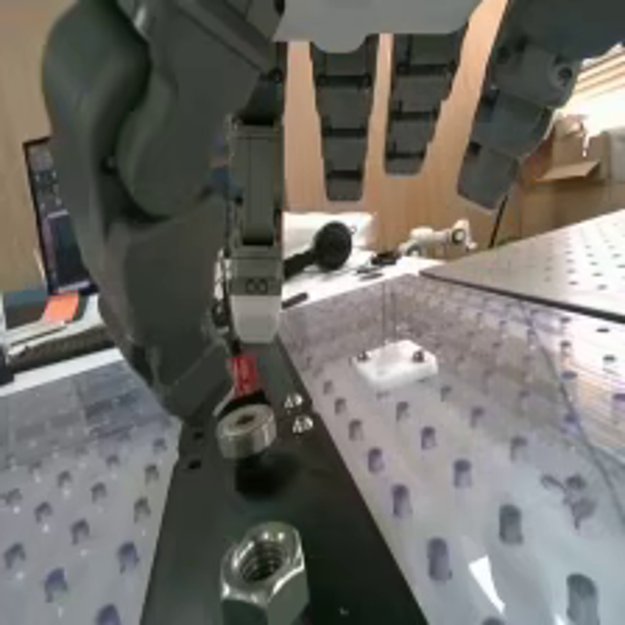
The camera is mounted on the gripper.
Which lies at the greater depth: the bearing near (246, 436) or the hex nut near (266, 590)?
The bearing
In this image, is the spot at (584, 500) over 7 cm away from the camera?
Yep
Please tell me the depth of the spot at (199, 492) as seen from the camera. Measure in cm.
14.7 cm
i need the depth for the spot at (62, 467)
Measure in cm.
21.1 cm
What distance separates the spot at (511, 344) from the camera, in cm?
22.1 cm
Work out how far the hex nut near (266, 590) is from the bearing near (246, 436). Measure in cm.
6.7 cm
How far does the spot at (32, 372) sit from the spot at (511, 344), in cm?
87.5 cm
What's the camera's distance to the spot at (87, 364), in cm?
71.9 cm
